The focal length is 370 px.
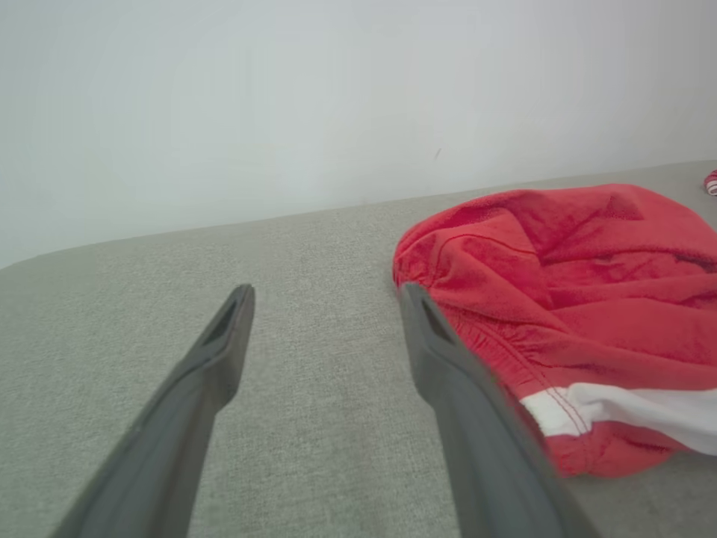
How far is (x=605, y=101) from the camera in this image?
61.1 centimetres

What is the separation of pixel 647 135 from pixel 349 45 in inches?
21.29

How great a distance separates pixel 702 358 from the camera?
18.6 cm

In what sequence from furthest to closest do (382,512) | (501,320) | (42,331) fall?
1. (42,331)
2. (501,320)
3. (382,512)

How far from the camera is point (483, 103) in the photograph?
0.565 metres

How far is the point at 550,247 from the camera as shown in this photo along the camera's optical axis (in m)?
0.260

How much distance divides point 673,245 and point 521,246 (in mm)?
101

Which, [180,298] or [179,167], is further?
[179,167]

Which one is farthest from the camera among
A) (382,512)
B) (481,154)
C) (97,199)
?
(481,154)

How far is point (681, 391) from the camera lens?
0.536 ft

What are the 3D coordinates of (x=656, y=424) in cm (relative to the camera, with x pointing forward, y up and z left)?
(16.1, -6.7, -12.8)

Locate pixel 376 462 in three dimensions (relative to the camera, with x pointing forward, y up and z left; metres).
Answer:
(0.179, -0.097, -0.009)

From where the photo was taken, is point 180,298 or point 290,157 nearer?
point 180,298

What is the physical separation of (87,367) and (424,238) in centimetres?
24.0

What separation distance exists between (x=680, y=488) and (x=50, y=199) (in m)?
0.689

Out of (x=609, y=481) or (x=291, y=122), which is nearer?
(x=609, y=481)

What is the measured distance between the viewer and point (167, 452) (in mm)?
58

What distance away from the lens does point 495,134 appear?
596 millimetres

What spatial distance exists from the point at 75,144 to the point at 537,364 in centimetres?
57.2

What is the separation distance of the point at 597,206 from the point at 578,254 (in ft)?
0.121

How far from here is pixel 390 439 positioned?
7.40 inches

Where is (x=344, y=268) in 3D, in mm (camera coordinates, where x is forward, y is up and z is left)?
(306, 0, 12)

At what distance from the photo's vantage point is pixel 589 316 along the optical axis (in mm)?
199
